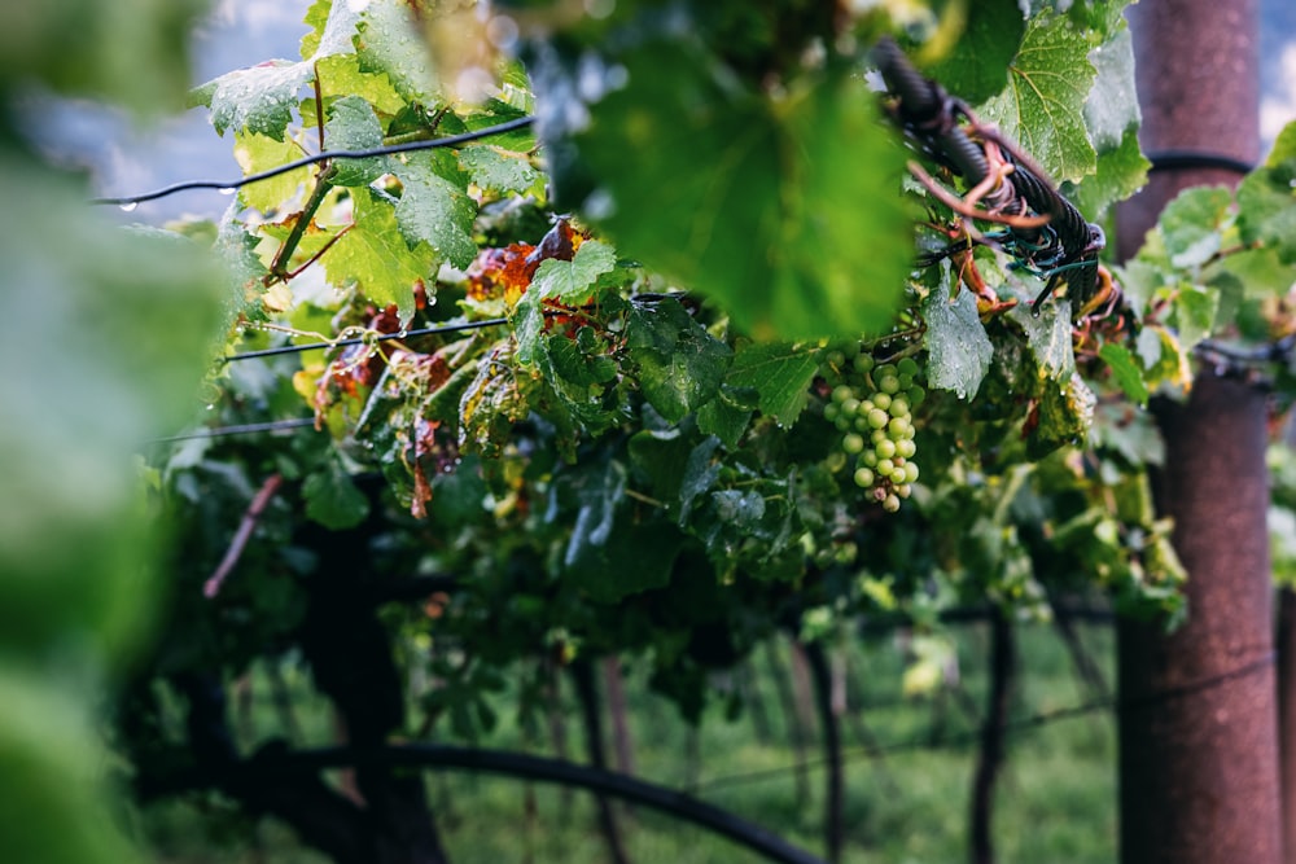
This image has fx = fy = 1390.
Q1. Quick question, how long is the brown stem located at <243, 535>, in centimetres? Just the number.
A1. 12.5

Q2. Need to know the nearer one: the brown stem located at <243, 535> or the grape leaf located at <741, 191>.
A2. grape leaf

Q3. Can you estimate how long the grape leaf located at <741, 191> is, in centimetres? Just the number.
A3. 13.2

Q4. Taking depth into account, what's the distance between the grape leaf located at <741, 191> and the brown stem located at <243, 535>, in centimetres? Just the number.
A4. 88.4

